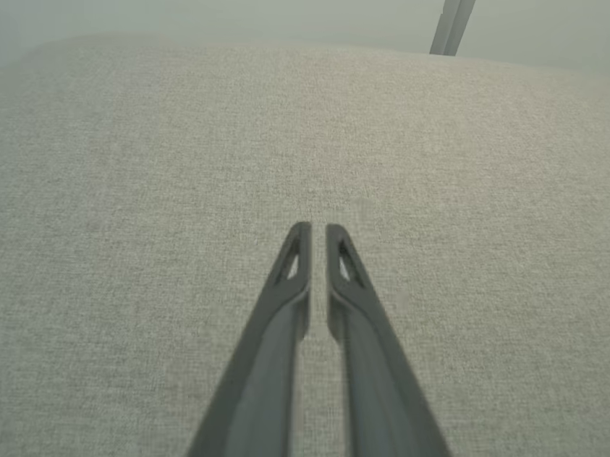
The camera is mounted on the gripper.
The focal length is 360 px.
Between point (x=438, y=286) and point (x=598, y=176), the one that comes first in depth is point (x=438, y=286).
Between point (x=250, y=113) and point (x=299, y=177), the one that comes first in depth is point (x=299, y=177).
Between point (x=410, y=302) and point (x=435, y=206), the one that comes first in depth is point (x=410, y=302).
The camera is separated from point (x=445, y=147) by 26.5 centimeters.
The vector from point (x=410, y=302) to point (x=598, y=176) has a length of 19.9 centimeters.
